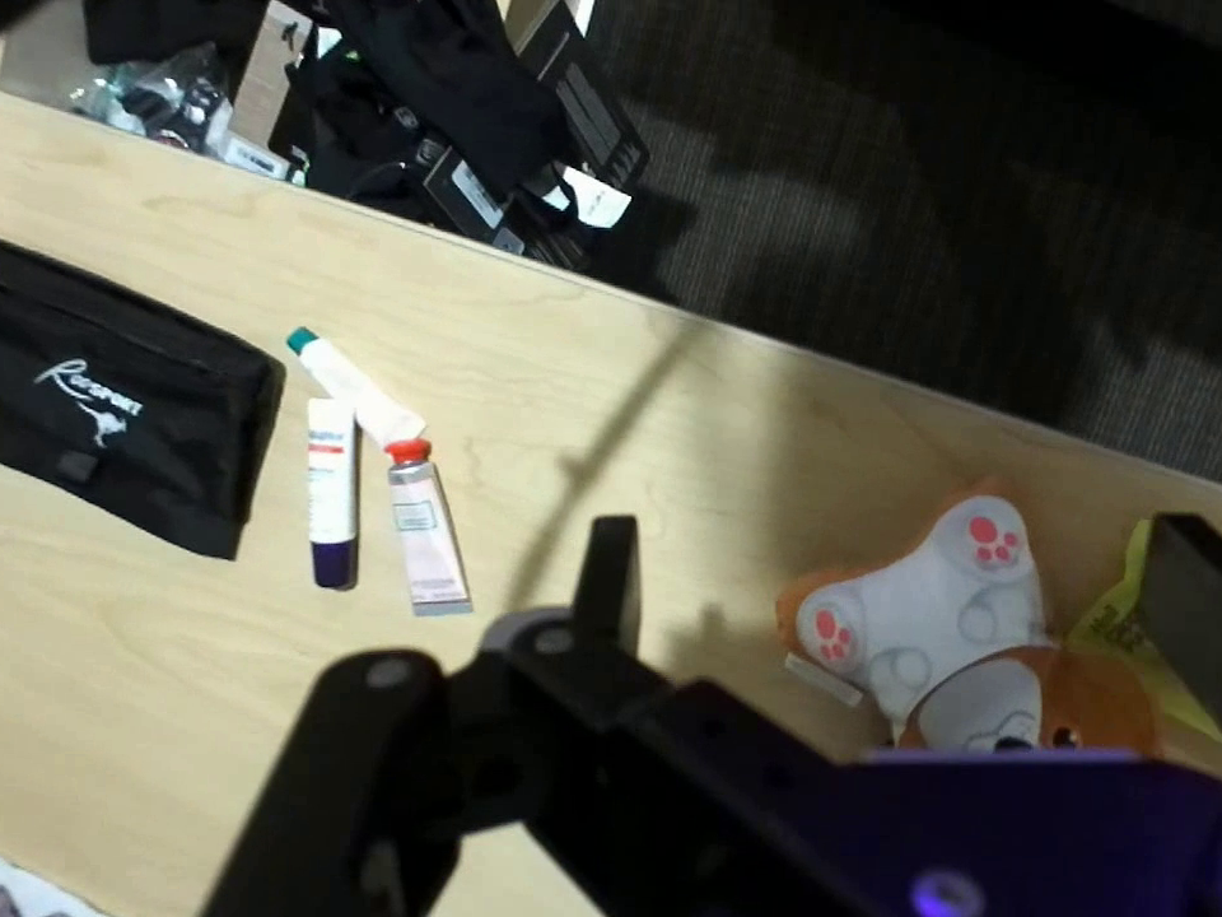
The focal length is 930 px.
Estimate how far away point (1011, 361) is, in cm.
109.0
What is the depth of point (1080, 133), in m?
1.038
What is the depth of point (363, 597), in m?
0.432
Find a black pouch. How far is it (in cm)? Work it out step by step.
Position in the image: (99, 394)
Edges: (55, 484), (140, 294)
Size in the image = √((140 - 55)² + (484 - 294)²) = 208 px
Physical size ≈ 10.1 cm
Depth = focal length · physical size / size in the image = 930 · 10.1 / 208 = 45.2 cm
